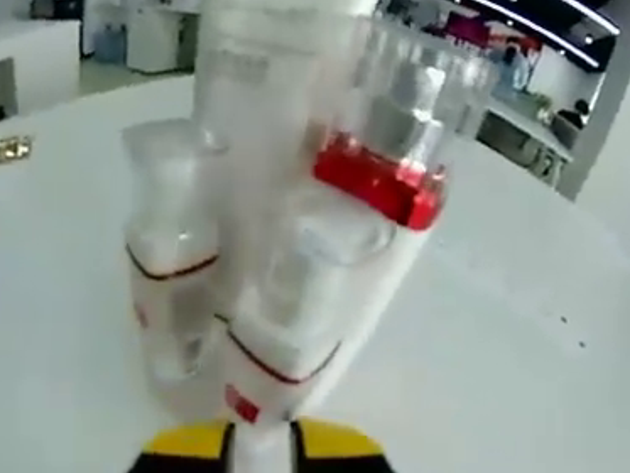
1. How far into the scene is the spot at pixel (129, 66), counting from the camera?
316.3 cm
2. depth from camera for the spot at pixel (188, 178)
9.8 cm
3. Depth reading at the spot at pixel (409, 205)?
8.8 cm
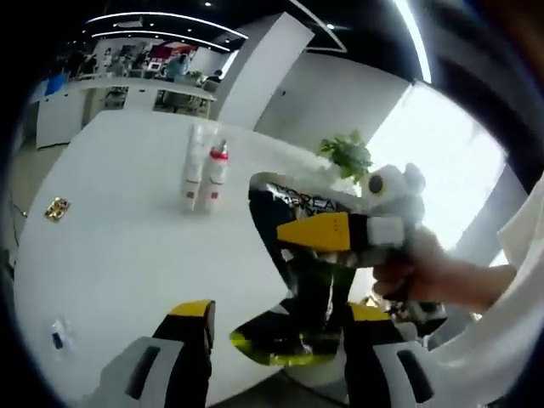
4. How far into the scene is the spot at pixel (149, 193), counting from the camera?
31.4 cm
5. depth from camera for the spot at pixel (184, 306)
8.8 cm
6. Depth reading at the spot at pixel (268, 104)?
307.3 cm
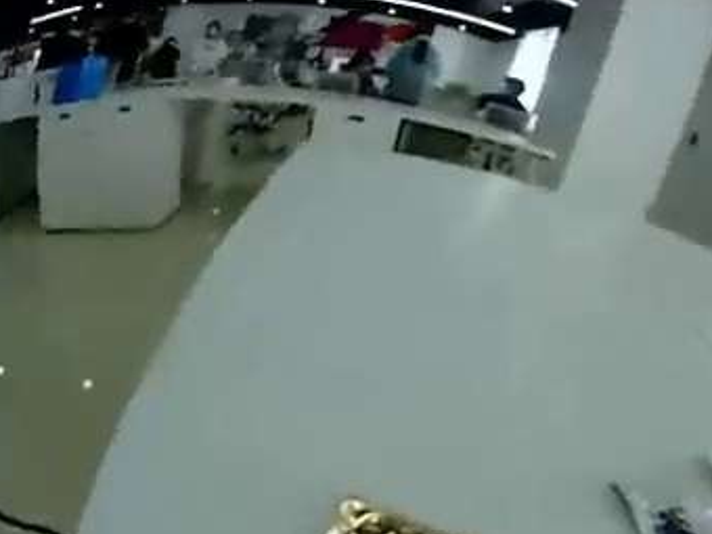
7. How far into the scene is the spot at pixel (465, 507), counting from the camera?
13.9 cm
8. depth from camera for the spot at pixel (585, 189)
232.1 cm
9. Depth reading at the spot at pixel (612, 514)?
14.3 cm
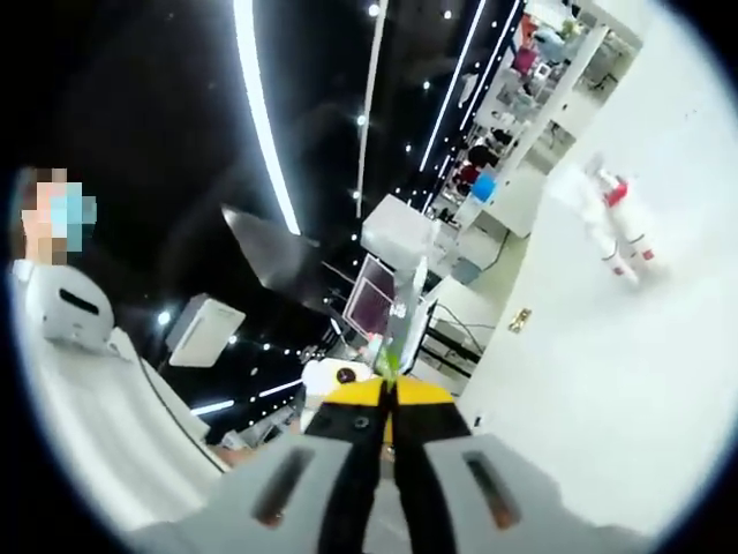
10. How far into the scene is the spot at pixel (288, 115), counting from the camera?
193.6 cm
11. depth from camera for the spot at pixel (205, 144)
134.5 cm
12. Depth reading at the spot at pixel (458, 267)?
428.6 cm
